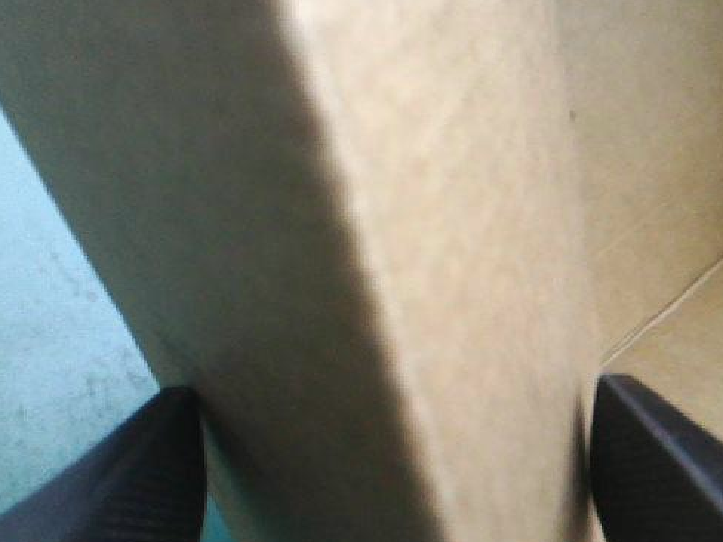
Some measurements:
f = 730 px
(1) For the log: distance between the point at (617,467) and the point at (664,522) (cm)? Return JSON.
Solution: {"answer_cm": 1.5}
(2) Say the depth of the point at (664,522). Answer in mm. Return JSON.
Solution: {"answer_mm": 92}
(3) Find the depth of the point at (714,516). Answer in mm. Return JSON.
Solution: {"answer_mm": 79}
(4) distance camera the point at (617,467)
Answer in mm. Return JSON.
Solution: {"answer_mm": 107}
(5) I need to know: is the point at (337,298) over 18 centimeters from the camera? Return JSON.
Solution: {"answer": false}
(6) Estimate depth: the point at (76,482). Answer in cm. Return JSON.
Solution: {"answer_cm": 8.9}
